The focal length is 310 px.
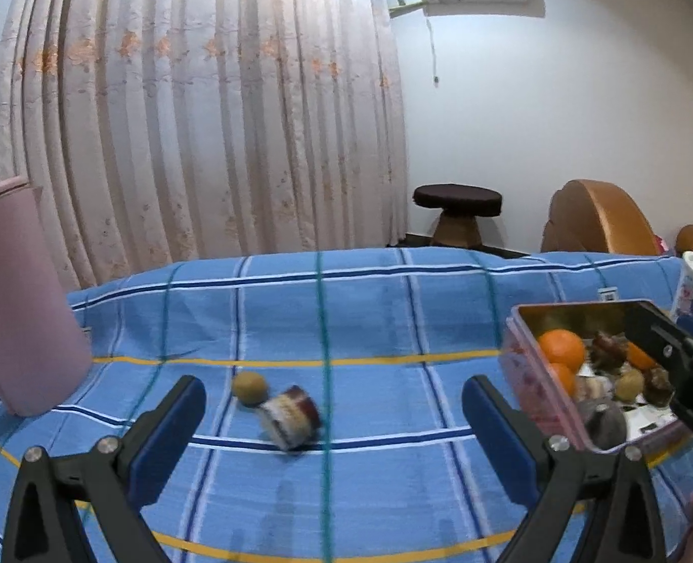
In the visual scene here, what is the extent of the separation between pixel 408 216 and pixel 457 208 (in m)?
0.751

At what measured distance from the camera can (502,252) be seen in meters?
2.254

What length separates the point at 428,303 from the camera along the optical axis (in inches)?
10.32

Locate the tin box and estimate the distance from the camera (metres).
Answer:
[534,394], 0.171 metres

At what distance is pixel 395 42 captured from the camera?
1904 millimetres

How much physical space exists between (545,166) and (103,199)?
2.584 meters

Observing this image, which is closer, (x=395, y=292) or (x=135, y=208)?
(x=395, y=292)

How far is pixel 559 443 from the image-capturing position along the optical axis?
0.062m

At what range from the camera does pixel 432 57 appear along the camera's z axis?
1882 millimetres

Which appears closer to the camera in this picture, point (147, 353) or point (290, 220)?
point (147, 353)

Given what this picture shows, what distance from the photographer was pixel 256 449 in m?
0.173

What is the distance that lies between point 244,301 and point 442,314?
178 mm

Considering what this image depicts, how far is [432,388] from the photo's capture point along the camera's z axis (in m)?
0.217

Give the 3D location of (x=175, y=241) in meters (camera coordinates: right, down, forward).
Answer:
(-0.580, -0.142, 0.933)

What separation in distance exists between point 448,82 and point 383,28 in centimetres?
65.1

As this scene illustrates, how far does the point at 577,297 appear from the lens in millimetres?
251

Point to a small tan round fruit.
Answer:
(249, 387)

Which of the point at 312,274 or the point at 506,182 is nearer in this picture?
the point at 312,274

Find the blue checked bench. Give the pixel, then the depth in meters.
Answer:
(367,308), 0.263 meters

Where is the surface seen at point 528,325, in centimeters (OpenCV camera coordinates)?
(15.8, 3.6, 23.3)

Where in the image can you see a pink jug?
[3,298]
